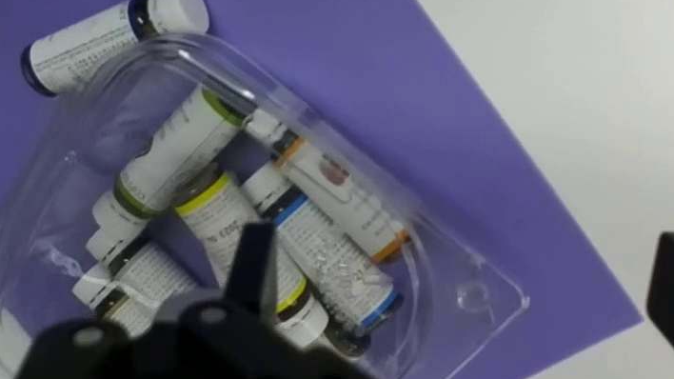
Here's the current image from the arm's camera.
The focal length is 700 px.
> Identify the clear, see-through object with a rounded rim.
It is a transparent plastic tray.
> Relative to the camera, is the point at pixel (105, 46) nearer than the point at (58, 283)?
yes
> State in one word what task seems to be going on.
Sorting
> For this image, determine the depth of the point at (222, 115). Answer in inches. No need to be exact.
11
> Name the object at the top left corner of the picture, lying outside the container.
small bottle with white cap
